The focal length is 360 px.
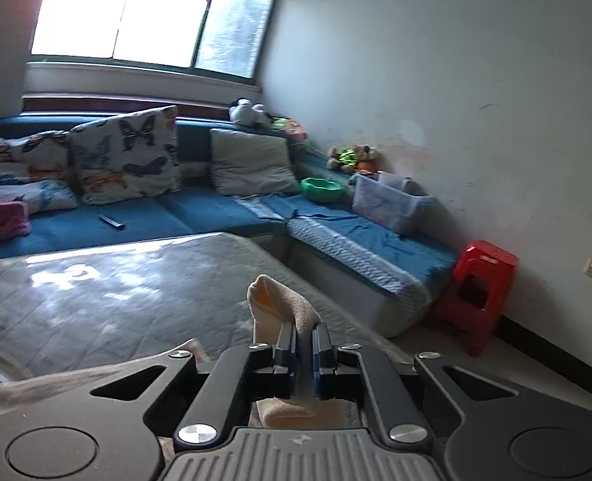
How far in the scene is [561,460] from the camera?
42 mm

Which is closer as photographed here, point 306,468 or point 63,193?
point 306,468

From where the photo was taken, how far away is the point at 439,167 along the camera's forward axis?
212.7cm

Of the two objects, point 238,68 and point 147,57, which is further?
point 238,68

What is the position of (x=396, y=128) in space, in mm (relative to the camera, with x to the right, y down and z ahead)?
(673, -758, 2300)

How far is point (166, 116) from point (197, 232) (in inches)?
29.77

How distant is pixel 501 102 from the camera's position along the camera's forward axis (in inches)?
69.91

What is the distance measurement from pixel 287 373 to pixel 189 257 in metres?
0.58

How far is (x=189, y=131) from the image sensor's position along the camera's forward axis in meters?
2.08

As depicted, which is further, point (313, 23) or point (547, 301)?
point (313, 23)

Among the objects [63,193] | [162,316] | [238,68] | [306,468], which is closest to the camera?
[306,468]

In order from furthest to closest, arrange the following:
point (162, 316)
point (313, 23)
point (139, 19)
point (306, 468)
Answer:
point (313, 23), point (139, 19), point (162, 316), point (306, 468)

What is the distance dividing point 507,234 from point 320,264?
44.10 inches

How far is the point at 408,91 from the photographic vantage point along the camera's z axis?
219.4 centimetres

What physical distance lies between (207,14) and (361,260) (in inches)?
96.30

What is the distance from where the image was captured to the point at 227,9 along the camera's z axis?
268.3 centimetres

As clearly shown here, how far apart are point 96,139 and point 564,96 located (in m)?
2.54

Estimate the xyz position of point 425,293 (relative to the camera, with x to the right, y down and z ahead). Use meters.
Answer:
(0.601, 0.244, 1.595)

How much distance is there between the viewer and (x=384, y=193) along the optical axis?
211.6 cm

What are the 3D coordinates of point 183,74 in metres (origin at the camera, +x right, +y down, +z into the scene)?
(-0.907, -1.331, 2.602)

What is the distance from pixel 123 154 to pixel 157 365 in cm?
191.5

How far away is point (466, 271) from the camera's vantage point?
1727 mm

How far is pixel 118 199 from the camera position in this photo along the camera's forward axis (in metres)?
1.67
